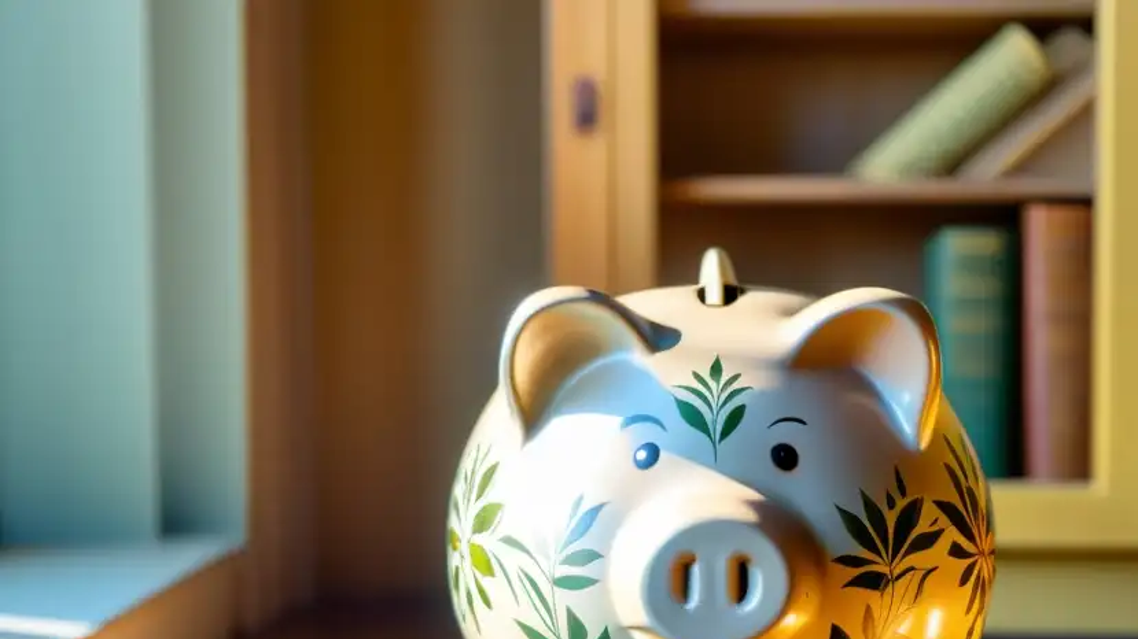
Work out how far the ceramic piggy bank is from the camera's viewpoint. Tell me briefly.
Close to 74.4 cm.
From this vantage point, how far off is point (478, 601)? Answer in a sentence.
I'd say 80.6 cm.
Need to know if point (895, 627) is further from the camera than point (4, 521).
no
